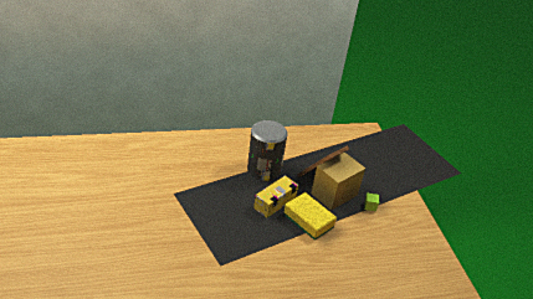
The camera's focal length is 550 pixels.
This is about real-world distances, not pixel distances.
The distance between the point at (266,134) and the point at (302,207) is 16.4 centimeters.
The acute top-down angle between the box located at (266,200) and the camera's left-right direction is 47 degrees.
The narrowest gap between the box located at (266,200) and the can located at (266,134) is 2.9 centimeters.
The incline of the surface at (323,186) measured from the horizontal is 90 degrees.
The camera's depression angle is 39 degrees.
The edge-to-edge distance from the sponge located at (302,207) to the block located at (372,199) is 9.0 centimeters.
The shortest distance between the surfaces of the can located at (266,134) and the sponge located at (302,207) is 8.3 centimeters.
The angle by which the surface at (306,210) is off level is 1 degree.
